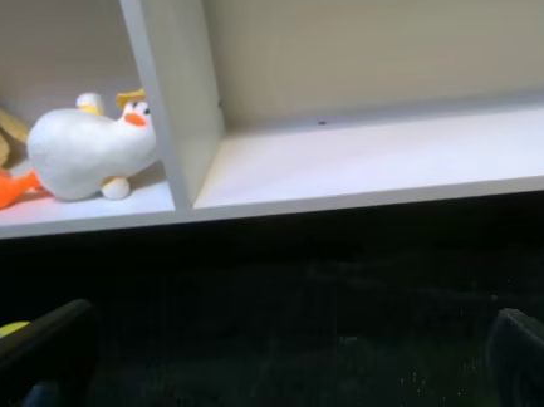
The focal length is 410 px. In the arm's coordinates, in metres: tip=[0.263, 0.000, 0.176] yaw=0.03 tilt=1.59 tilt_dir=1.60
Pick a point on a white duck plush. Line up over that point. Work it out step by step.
White duck plush: at (91, 150)
Going straight down, the gripper lands: below the image
Offset right in the image ≈ -0.170 m
Offset up in the image ≈ 0.223 m
Image right, in the arm's axes = (cos(yaw), sin(yaw)) = (cos(0.03), sin(0.03)) = (1.000, 0.030)
Image up, in the arm's axes = (-sin(yaw), cos(yaw)) = (-0.030, 1.000)
Move = offset right × image right + offset up × image up = -0.170 × (1.000, 0.030) + 0.223 × (-0.030, 1.000) = (-0.177, 0.218) m
Goal = tip + move = (0.263, 0.000) + (-0.177, 0.218) = (0.086, 0.218) m
Distance to move = √((-0.177)² + 0.218²) = 0.281 m
Lined up to begin with (within 0.02 m)? 0.281 ≥ 0.02, so no
